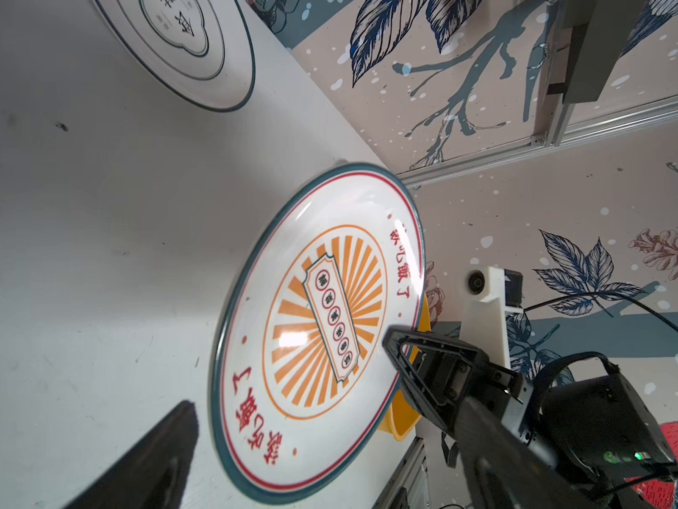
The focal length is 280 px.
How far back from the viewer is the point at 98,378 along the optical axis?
0.609ft

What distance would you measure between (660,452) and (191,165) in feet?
1.419

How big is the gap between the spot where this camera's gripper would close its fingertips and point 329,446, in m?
0.109

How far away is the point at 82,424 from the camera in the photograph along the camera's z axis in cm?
17.6

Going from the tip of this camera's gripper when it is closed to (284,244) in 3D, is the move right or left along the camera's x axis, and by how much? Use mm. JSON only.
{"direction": "left", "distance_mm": 19}

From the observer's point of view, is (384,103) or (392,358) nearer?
(392,358)

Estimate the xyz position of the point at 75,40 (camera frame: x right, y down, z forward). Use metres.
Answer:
(-0.190, -0.144, 0.194)

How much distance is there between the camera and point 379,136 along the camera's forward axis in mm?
736

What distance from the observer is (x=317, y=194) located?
13.4 centimetres

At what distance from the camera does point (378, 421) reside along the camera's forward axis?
0.215 meters

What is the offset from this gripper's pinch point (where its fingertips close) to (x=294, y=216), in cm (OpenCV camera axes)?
(-1.5, -6.5, 3.0)

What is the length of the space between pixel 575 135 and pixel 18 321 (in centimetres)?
101.8

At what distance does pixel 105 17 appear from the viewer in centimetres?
20.1

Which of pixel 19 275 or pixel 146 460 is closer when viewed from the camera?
pixel 146 460

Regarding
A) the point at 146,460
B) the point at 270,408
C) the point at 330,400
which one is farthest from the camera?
the point at 330,400

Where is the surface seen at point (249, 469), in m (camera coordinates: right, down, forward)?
(-0.040, 0.090, 0.128)

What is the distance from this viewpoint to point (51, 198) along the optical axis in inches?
6.77

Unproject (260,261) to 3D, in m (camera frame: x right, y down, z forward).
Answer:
(-0.032, 0.002, 0.113)

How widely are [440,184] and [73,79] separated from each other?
0.876 m

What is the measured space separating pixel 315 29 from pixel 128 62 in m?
0.311

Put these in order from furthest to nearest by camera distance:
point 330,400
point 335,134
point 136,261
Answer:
point 335,134, point 136,261, point 330,400

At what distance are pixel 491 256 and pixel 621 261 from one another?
0.255 m

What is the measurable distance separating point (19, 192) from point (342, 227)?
192 millimetres

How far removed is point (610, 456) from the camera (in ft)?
0.759

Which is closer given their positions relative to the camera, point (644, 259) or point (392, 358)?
point (392, 358)

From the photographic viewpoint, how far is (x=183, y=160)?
0.854 ft

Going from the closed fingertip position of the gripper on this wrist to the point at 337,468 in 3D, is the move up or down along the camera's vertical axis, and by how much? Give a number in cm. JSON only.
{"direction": "down", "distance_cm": 7.7}
